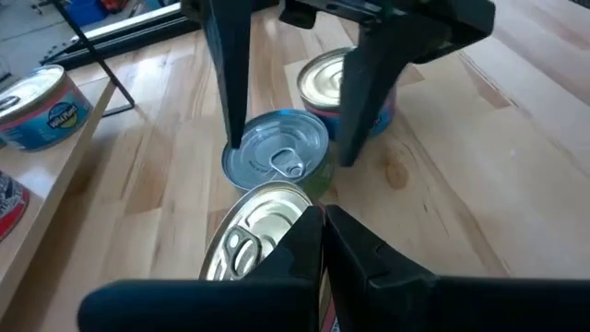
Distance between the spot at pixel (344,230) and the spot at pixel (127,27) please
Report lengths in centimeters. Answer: Straight line: 65.1 centimeters.
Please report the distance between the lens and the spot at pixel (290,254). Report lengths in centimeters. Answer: The spot at pixel (290,254) sits about 6.8 centimeters away.
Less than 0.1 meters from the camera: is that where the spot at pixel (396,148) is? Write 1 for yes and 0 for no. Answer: 0
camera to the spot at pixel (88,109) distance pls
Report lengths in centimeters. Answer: The depth is 30.8 centimeters.
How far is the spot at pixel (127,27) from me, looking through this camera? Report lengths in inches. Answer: I'd estimate 22.1 inches.
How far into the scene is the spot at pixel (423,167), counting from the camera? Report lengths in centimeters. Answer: It's roughly 22.5 centimeters from the lens.
